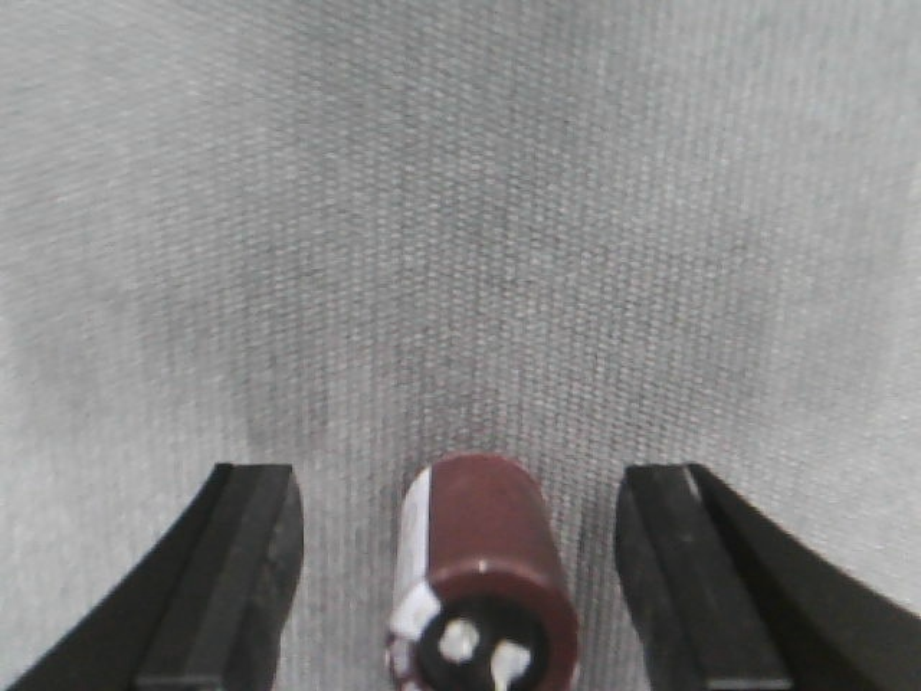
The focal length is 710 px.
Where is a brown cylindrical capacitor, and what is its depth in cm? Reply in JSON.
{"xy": [487, 560], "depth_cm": 10.6}
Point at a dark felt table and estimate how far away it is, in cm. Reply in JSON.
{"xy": [461, 215], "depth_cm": 12.8}
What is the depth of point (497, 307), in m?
0.132
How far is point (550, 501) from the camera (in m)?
0.141
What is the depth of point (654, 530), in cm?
9.4
